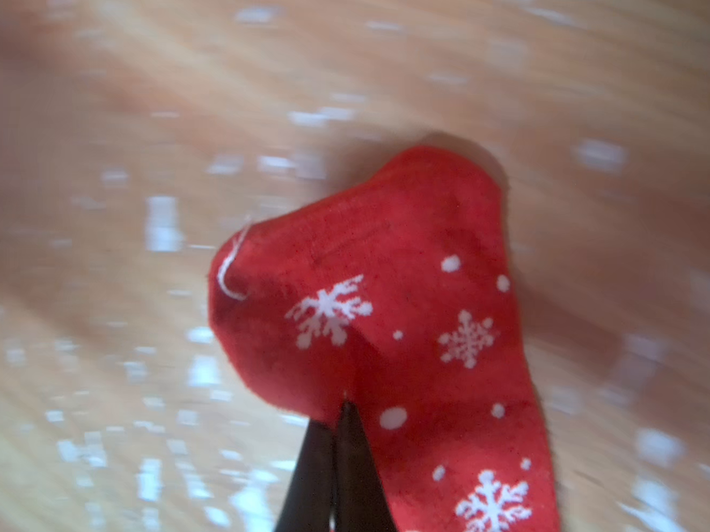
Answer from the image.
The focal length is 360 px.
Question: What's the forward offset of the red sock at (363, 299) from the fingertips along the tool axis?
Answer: 0.011 meters more.

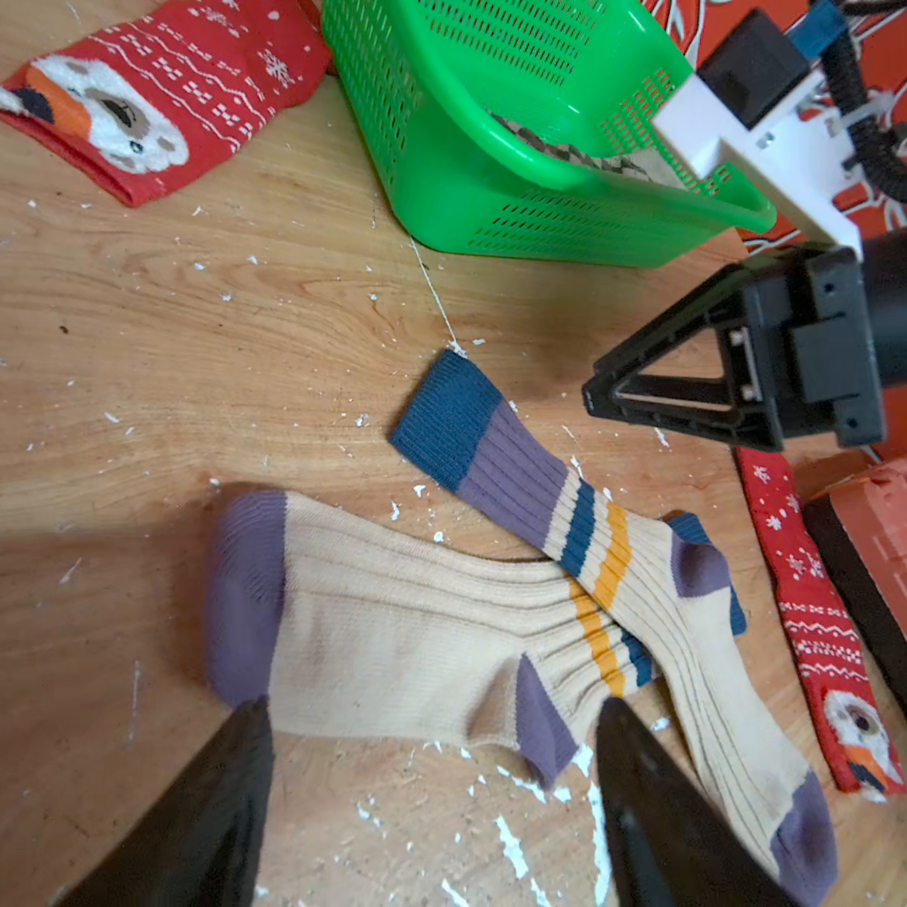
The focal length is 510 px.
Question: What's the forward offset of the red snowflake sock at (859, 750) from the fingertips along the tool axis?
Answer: 0.136 meters more.

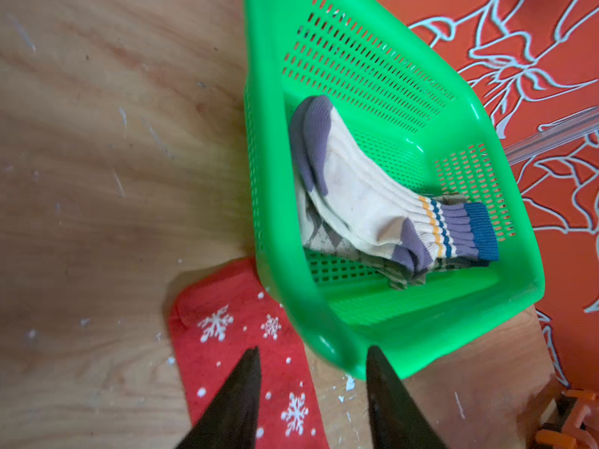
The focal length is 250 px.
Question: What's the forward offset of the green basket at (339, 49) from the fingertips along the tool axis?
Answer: 0.210 meters more.

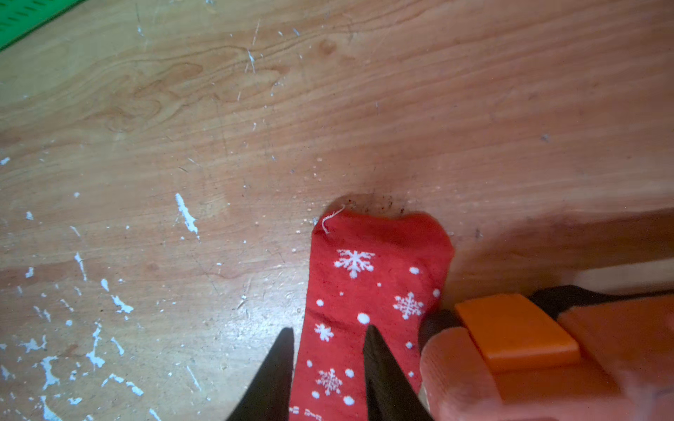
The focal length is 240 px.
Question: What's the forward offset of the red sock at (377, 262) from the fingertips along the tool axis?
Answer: 0.046 meters more.

